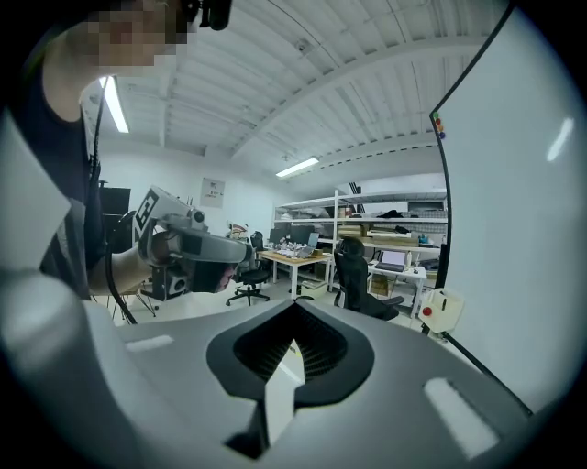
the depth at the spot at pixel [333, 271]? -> Around 245.1 cm.
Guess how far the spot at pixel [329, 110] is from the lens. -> Around 150.0 cm.
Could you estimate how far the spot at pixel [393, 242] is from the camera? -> Around 178.9 cm.
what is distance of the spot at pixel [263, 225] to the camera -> Around 338.9 cm.
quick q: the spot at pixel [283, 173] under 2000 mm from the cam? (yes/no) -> No.
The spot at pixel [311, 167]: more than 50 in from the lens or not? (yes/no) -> Yes.
